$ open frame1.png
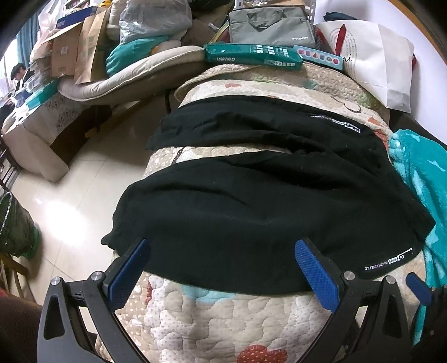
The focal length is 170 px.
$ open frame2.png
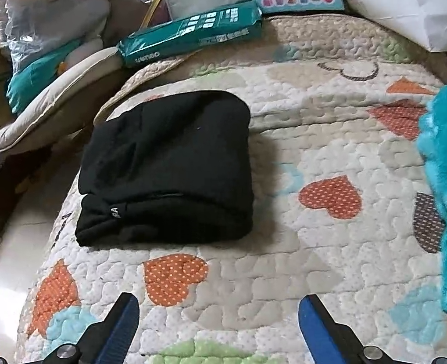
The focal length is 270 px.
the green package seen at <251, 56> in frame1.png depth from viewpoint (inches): 16.8
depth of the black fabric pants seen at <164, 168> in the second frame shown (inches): 9.2
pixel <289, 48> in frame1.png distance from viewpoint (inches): 17.4
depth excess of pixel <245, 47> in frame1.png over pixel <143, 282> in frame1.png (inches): 11.6
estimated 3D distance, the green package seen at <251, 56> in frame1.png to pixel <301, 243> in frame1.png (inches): 22.2
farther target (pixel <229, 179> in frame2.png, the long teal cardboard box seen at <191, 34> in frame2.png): long teal cardboard box seen at <191, 34> in frame2.png
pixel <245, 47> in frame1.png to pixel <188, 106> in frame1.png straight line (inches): 13.8
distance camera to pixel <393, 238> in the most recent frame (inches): 8.2
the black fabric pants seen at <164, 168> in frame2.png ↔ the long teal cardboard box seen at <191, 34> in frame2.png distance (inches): 16.2
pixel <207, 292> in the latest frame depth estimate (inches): 8.2
